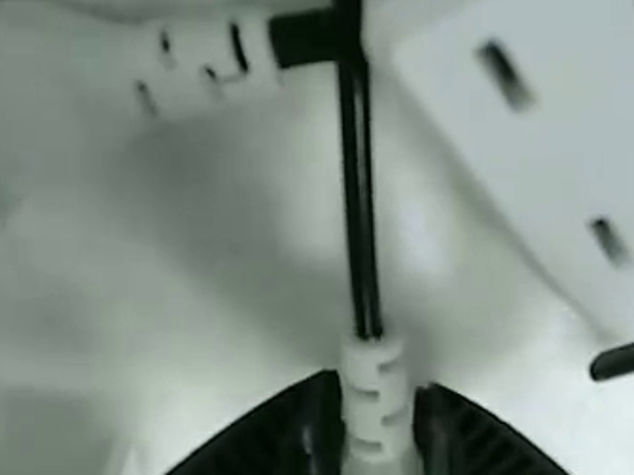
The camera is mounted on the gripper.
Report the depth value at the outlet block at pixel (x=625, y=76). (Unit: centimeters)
It's 6.5 cm away.
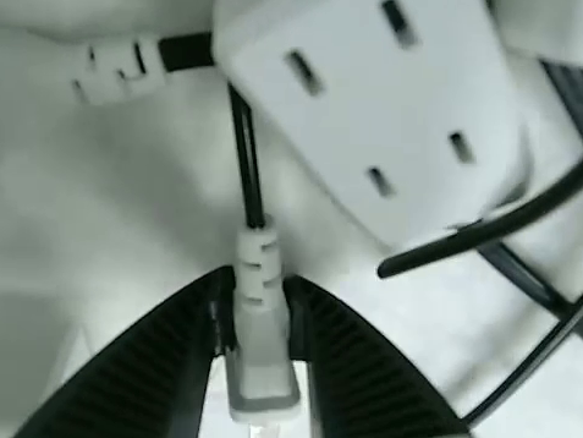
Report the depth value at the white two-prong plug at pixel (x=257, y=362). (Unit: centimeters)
It's 11.3 cm away.
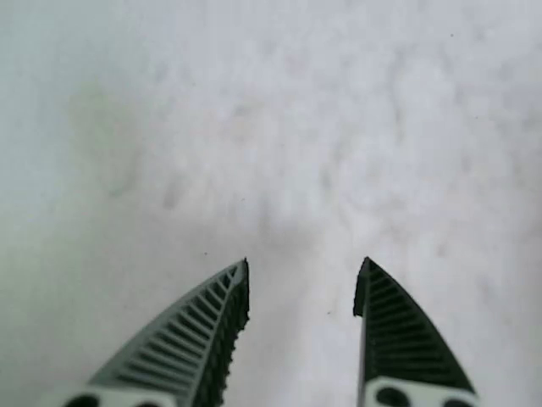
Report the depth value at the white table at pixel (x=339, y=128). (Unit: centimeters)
It's 16.3 cm away.
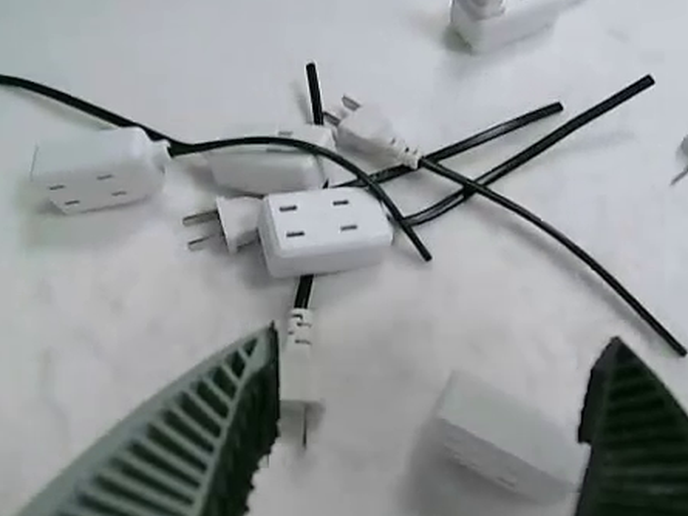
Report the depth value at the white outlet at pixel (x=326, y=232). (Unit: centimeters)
It's 26.3 cm away.
